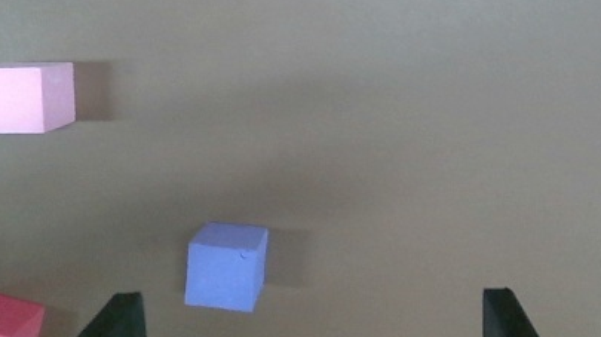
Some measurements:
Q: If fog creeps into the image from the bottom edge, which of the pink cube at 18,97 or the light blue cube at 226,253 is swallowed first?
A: the light blue cube
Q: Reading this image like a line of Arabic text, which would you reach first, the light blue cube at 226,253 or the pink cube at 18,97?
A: the light blue cube
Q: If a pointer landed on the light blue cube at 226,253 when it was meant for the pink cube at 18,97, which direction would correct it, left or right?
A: left
